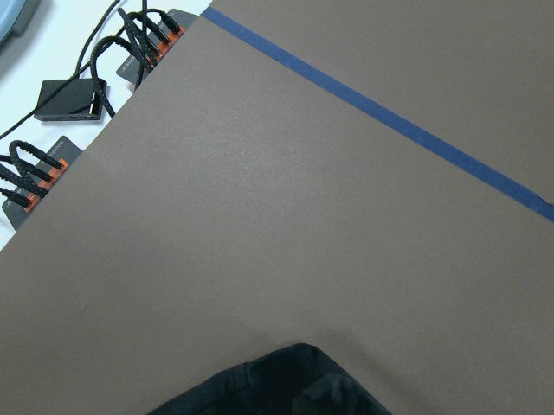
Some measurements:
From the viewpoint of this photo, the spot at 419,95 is 0.26 meters away.
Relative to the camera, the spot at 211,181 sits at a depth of 0.27 meters.
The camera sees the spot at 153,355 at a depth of 0.24 meters.
